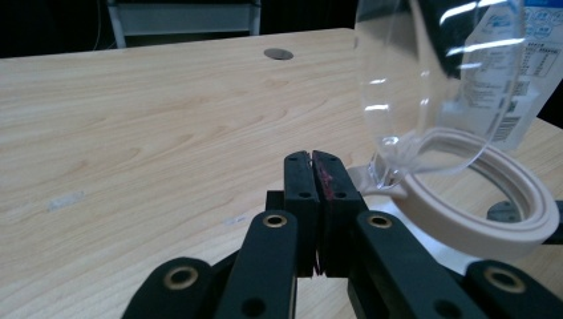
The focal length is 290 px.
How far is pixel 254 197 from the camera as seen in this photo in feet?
0.784

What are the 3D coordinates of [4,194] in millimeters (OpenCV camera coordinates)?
(-203, 26, 210)

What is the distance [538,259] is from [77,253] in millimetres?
339

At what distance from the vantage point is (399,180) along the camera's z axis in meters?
0.136

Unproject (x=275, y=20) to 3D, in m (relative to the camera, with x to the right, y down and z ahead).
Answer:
(-0.039, -0.848, 1.751)

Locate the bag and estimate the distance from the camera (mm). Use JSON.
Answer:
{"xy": [535, 60], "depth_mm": 277}

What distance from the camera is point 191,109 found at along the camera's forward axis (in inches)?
12.68

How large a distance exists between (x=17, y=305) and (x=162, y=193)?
0.102 m

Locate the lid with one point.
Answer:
[440,73]

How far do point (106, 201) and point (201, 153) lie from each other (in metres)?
0.087

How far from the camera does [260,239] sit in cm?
6.4

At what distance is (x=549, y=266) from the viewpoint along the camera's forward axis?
0.224 meters

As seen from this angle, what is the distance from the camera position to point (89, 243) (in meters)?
0.191

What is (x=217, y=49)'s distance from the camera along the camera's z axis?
0.456m

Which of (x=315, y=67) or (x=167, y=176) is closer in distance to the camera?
(x=167, y=176)

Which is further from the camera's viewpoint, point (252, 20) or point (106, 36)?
point (252, 20)

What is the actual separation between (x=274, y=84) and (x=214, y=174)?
0.188 m

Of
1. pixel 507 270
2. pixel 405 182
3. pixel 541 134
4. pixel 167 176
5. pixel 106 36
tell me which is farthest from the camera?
pixel 106 36

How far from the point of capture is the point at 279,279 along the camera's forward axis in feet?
0.174
